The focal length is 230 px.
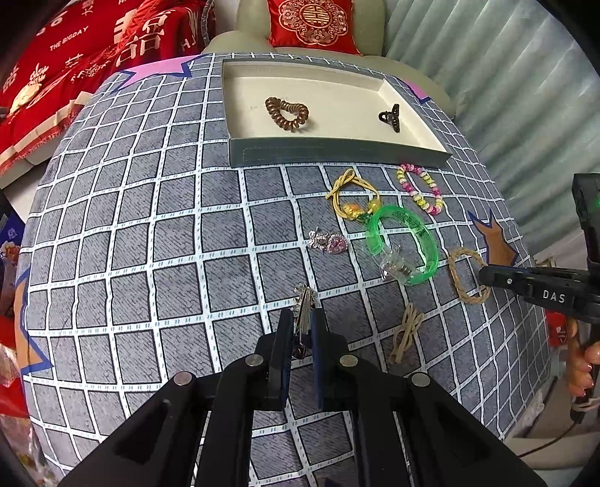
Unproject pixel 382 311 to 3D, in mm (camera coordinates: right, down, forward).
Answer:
(63, 44, 173)

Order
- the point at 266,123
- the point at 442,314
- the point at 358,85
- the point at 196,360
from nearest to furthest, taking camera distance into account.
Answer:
1. the point at 196,360
2. the point at 442,314
3. the point at 266,123
4. the point at 358,85

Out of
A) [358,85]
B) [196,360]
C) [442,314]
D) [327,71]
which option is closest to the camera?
[196,360]

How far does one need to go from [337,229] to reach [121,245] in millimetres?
181

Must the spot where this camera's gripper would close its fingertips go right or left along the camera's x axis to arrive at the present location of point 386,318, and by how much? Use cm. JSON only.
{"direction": "right", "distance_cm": 6.6}

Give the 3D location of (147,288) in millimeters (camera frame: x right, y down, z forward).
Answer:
(-110, 23, 137)

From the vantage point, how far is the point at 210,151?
7.65 inches

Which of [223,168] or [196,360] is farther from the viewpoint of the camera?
[223,168]

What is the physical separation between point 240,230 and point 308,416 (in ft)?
0.47

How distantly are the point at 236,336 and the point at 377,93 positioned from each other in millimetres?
445

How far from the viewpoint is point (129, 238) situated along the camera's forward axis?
0.15 m

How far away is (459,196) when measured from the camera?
0.27m

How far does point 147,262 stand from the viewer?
0.14 metres

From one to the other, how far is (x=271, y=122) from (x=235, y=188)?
10.1 centimetres

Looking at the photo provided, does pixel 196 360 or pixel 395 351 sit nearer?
pixel 196 360

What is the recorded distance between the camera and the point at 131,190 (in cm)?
16.0

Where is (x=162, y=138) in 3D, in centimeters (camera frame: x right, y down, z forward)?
(-14.8, -12.5, 18.9)

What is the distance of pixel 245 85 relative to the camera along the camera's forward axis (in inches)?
9.88

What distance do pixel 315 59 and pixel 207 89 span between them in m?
0.27

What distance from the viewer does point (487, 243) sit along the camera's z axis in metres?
0.25

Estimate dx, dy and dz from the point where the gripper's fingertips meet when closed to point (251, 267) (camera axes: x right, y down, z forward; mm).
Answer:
(-36, -27, 31)

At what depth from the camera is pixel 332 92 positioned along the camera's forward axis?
29.0cm

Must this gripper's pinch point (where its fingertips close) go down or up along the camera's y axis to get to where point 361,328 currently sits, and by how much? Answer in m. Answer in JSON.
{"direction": "down", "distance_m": 0.019}

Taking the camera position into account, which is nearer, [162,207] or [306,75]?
[162,207]

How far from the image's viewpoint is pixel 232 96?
0.23 m

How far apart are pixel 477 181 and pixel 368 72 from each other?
341mm

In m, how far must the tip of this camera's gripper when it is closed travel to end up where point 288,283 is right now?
0.04
